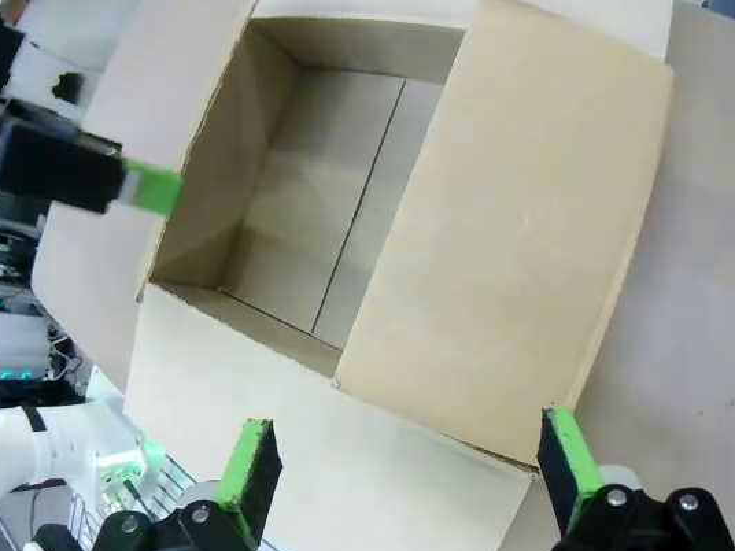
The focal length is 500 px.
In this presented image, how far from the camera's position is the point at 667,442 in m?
0.296

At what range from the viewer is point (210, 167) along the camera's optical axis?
0.419m

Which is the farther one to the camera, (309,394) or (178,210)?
(178,210)

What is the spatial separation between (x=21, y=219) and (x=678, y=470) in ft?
7.675

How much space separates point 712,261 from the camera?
297 mm

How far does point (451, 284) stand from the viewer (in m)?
0.250

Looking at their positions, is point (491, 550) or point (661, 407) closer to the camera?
point (491, 550)

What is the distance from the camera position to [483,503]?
257mm

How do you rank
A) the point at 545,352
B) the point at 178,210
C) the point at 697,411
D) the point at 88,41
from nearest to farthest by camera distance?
the point at 545,352 → the point at 697,411 → the point at 178,210 → the point at 88,41

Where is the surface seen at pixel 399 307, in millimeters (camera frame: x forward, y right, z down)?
(254, 16, 17)

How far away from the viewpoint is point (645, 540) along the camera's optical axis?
0.082 metres

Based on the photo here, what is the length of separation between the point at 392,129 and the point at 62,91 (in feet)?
9.757

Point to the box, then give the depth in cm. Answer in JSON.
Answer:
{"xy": [536, 259], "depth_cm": 24.2}

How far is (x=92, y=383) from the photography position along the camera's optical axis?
2.553 ft

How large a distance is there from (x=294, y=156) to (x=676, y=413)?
397 mm

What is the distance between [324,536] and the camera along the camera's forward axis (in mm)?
305

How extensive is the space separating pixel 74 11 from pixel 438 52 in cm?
370.5

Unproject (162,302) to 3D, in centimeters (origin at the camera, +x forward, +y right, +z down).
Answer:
(39.5, -17.3, 2.2)
